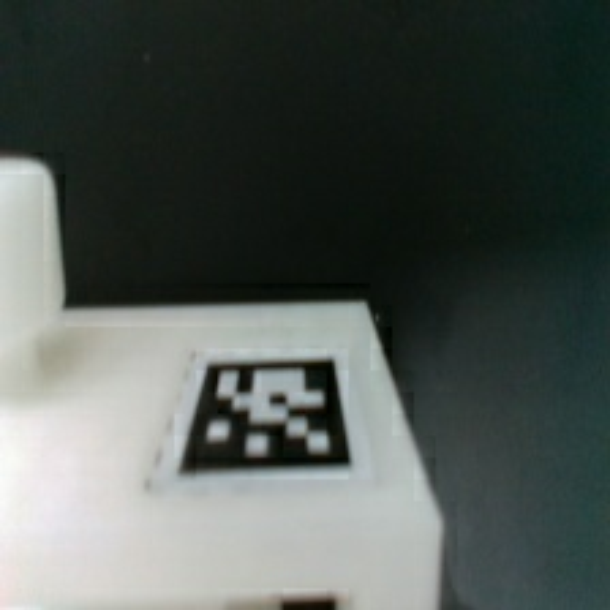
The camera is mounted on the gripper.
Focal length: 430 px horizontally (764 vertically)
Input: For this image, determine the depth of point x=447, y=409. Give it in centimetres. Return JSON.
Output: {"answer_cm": 9.9}
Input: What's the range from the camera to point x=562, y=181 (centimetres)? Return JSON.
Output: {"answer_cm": 9.2}
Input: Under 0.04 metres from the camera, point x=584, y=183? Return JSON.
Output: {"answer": false}
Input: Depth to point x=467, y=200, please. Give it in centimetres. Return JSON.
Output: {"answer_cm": 9.2}
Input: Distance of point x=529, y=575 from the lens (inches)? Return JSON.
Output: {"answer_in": 4.2}
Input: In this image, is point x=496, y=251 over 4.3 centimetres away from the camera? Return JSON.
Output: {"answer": true}
